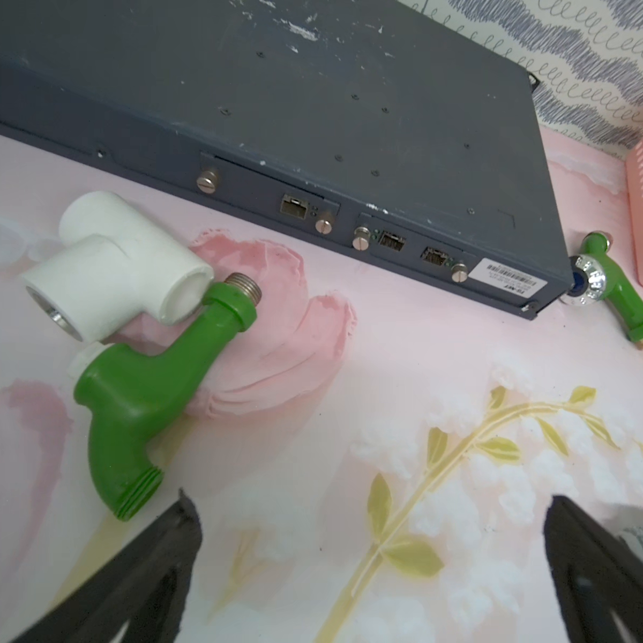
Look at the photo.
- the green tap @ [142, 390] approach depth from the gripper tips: 5.8cm.
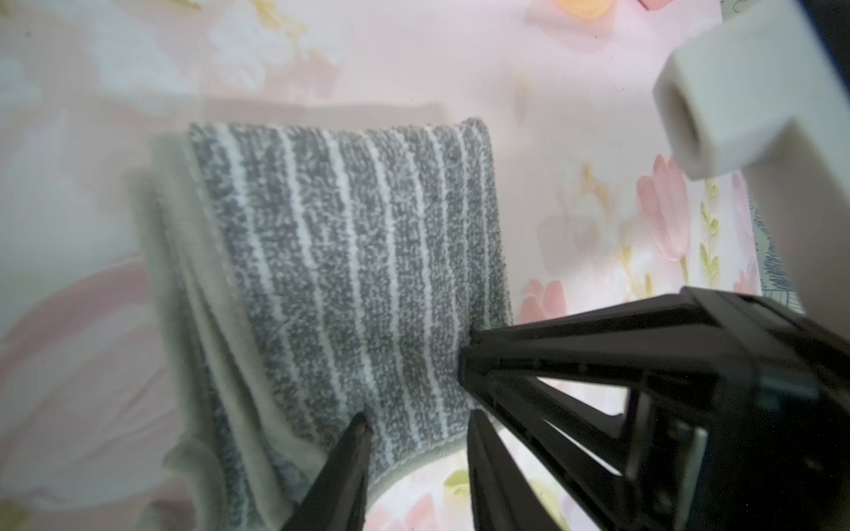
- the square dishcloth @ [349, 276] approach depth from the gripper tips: 2.6cm.
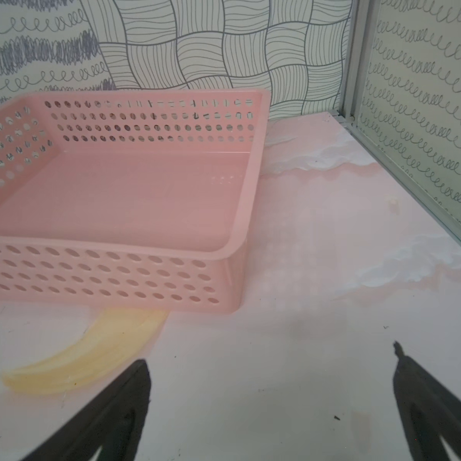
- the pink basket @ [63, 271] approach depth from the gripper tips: 9.7cm.
